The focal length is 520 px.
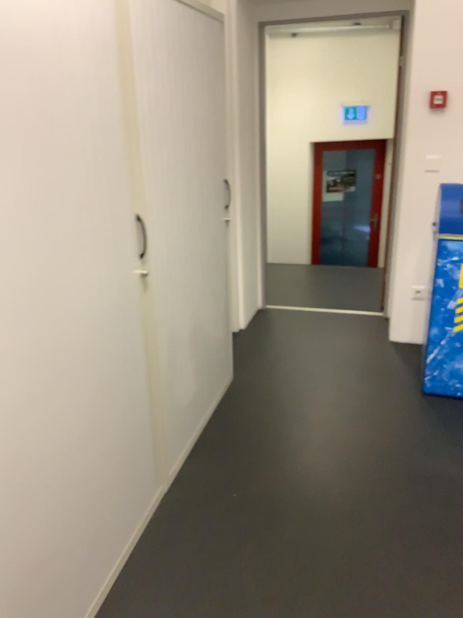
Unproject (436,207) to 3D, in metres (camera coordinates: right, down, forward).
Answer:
(1.20, -0.55, 3.01)

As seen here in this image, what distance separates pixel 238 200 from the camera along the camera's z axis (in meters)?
3.52

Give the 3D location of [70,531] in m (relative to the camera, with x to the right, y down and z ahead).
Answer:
(-0.45, 0.64, 1.46)

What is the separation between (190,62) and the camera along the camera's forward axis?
2.14m

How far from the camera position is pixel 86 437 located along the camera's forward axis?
1513 millimetres

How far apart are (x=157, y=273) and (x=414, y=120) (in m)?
1.98

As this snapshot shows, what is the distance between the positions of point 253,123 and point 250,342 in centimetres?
149

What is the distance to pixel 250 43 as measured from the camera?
3.41 meters

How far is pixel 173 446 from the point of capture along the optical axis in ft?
7.40

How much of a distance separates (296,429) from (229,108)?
198 cm

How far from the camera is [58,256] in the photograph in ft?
4.27

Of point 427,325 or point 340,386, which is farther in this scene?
point 340,386

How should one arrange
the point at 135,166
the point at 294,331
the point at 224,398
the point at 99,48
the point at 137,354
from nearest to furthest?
the point at 99,48
the point at 135,166
the point at 137,354
the point at 224,398
the point at 294,331

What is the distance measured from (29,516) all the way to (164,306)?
96cm

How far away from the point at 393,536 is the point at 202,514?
0.71 m

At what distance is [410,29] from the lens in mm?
3025

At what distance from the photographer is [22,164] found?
44.6 inches

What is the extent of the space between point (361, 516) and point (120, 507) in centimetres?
90

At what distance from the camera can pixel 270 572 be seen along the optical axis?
1747 mm

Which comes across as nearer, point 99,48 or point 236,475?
point 99,48

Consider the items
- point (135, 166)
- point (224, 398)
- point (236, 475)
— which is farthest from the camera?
point (224, 398)

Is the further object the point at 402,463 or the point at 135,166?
the point at 402,463

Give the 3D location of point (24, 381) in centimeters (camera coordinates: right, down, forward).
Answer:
(-48, 18, 121)
